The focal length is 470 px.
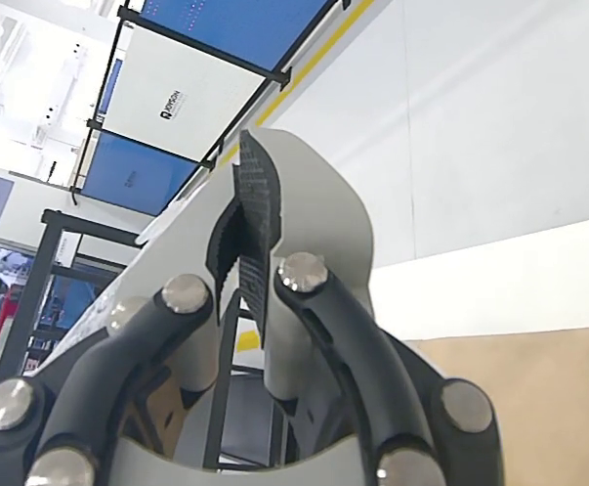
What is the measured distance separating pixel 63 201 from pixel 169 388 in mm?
4298

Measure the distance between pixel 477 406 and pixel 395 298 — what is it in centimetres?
63.9

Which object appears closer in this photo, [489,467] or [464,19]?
[489,467]

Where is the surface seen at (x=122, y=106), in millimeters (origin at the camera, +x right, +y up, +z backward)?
(-1307, 935, -3320)

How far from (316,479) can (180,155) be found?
392.8cm

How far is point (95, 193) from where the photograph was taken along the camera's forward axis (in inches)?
165.60

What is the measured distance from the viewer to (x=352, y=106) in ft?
7.323

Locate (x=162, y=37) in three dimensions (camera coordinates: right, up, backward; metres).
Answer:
(-0.845, 1.212, -2.728)

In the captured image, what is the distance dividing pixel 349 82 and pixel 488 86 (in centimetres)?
95.9

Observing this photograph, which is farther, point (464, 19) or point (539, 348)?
point (464, 19)

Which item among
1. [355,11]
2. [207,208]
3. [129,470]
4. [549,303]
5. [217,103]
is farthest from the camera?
[217,103]

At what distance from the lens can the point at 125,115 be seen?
342.3 centimetres

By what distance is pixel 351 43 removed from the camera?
2.378 meters

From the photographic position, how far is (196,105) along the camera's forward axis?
328.8 centimetres

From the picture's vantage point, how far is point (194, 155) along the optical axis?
3862 millimetres

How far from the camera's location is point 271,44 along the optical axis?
2.845 meters

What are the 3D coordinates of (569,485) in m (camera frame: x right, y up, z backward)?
(0.137, -0.122, -0.268)

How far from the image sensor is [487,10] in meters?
1.518

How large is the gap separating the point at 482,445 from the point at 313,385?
32 millimetres

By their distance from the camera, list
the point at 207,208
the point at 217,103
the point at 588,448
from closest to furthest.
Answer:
the point at 207,208
the point at 588,448
the point at 217,103

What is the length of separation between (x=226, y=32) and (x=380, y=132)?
4.495 feet

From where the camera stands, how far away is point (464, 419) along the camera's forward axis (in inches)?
2.97

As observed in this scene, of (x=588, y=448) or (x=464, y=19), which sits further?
(x=464, y=19)
